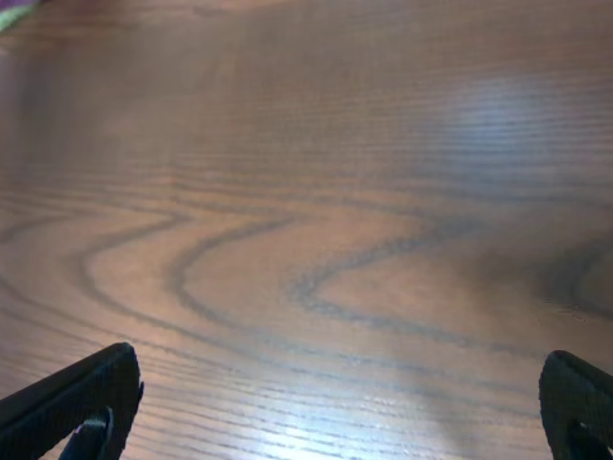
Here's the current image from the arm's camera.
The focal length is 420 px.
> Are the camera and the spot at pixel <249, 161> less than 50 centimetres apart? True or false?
true
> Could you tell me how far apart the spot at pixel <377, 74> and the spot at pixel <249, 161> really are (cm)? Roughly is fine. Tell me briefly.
About 10 centimetres.
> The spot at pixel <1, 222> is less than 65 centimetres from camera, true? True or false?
true
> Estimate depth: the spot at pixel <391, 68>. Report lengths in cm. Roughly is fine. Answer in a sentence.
The spot at pixel <391, 68> sits about 27 centimetres away.
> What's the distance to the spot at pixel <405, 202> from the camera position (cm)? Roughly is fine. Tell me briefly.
Maybe 24 centimetres.
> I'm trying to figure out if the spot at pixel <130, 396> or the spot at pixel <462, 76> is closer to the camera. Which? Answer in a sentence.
That would be the spot at pixel <130, 396>.
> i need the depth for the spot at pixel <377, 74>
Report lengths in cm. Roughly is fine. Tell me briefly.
27 centimetres, roughly.
